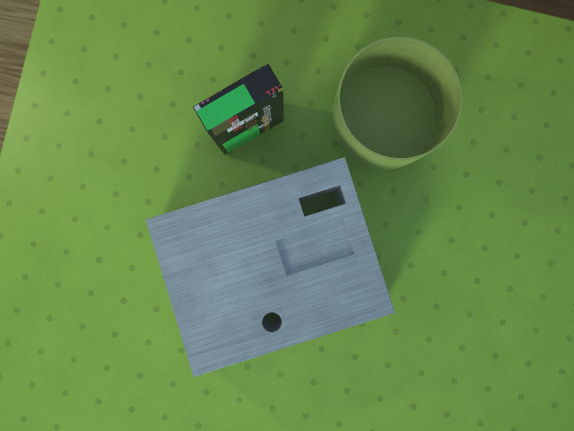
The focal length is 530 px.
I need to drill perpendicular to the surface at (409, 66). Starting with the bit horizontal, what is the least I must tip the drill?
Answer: 2 degrees
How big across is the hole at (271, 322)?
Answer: 0.7in
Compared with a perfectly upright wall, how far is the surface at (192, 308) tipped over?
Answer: 90 degrees
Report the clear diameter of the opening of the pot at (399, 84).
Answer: 4.0in
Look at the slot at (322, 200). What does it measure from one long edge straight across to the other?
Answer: 0.7in
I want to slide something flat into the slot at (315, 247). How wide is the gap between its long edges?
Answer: 1.3in
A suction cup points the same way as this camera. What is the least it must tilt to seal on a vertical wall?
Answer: 88 degrees
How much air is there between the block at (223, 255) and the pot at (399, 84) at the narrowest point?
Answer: 0.5in
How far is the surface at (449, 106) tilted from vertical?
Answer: 1 degree
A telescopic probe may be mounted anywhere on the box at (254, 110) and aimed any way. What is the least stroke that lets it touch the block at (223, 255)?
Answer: 1.7in
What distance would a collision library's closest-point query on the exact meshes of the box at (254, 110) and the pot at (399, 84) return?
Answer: 1.8in
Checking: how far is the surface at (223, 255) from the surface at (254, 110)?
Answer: 5.1in
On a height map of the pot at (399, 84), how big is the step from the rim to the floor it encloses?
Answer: 2.8in
